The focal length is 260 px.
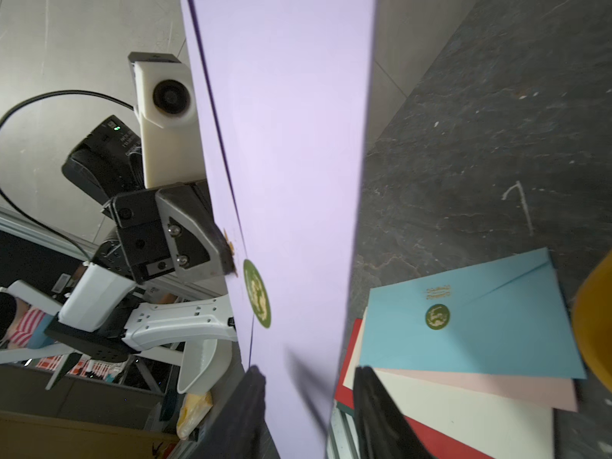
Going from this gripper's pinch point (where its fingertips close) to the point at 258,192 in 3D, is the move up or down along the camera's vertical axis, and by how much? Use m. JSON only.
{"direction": "up", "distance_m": 0.061}

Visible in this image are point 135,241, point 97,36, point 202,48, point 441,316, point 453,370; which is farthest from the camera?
point 97,36

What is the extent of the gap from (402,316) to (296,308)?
30.0 centimetres

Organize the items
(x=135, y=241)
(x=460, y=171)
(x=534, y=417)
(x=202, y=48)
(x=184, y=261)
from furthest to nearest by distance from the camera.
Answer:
1. (x=460, y=171)
2. (x=534, y=417)
3. (x=135, y=241)
4. (x=184, y=261)
5. (x=202, y=48)

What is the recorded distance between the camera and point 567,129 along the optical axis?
0.895ft

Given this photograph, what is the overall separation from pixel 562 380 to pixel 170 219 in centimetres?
31.4

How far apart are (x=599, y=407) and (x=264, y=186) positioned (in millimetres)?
278

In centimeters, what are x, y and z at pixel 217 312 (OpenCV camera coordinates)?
(-14.1, 12.4, 41.3)

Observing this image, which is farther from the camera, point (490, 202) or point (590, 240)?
point (490, 202)

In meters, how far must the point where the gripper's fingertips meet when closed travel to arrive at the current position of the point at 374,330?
0.296

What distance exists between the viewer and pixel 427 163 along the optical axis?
0.426m

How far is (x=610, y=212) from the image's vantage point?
0.217m

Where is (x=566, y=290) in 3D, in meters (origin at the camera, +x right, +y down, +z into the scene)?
(0.229, 0.050, 0.219)

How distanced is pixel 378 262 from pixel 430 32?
1.754 ft

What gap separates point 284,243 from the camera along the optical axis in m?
0.075

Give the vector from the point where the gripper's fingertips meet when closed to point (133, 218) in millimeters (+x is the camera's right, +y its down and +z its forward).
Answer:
(-115, -57, 76)

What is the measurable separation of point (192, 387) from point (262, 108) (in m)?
0.766

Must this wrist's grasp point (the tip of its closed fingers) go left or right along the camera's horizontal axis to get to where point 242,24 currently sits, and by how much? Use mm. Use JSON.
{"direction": "left", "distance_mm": 18}

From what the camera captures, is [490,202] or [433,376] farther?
[490,202]

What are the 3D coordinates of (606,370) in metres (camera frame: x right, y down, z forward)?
(0.180, 0.079, 0.149)

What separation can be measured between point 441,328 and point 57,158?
2.529ft

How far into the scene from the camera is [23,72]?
0.491 meters

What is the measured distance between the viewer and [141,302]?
1.488 ft

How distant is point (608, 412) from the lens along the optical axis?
0.174 metres

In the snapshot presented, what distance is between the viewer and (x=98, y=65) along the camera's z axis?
0.506m

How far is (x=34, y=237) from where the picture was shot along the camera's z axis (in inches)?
23.59

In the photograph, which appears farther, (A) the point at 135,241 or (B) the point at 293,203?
(A) the point at 135,241
